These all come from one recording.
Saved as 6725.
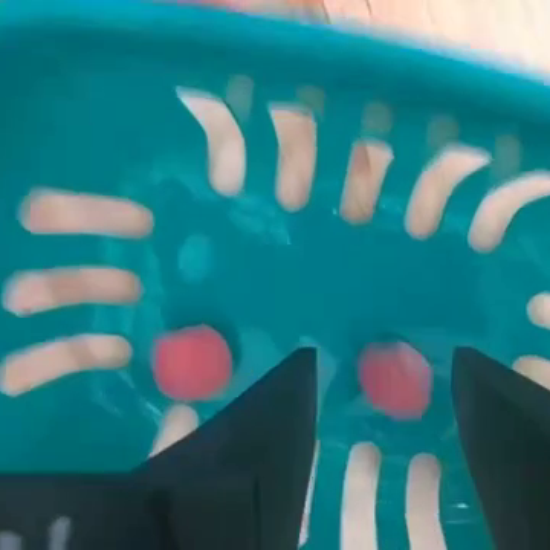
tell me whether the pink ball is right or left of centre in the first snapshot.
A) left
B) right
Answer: A)
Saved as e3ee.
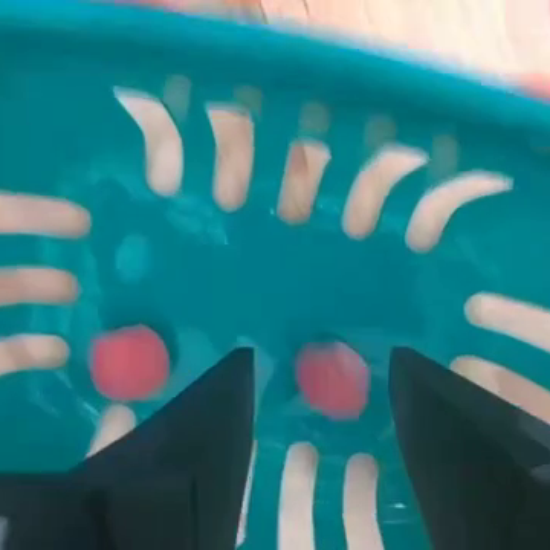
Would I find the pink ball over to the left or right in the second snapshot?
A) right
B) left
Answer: B)
